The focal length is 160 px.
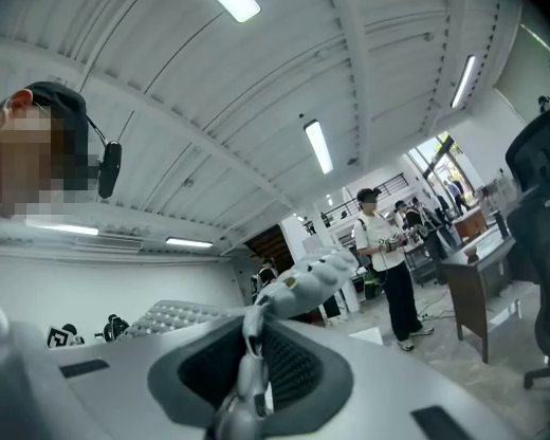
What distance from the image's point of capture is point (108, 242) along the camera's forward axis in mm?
2484

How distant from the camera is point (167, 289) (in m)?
3.355

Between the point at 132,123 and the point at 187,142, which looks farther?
the point at 187,142

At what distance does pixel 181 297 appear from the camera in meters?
3.527

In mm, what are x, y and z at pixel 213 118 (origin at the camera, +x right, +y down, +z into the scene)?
(-998, -1738, 2379)

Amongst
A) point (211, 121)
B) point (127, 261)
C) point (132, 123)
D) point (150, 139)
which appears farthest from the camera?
point (127, 261)

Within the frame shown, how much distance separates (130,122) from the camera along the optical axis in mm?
1546

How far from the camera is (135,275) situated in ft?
9.332

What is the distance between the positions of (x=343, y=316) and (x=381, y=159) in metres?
4.059

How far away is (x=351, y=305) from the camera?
3.243 meters

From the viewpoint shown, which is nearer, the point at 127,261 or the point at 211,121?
the point at 211,121

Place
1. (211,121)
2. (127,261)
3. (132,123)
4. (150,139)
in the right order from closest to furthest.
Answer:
(132,123) < (150,139) < (211,121) < (127,261)

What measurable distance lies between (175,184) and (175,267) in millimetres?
2414

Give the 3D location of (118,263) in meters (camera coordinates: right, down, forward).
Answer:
(-3.648, 0.948, 2.634)

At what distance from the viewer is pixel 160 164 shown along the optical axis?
2478mm

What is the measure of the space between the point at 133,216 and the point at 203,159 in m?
2.029

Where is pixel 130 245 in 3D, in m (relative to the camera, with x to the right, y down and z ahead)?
(-3.607, 0.569, 3.037)

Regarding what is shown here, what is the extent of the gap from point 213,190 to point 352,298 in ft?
14.352

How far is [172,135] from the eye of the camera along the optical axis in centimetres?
220.9

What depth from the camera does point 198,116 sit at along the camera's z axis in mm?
2210

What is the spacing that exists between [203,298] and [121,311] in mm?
2321

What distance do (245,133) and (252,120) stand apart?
0.295 metres

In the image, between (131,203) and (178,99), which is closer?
(178,99)
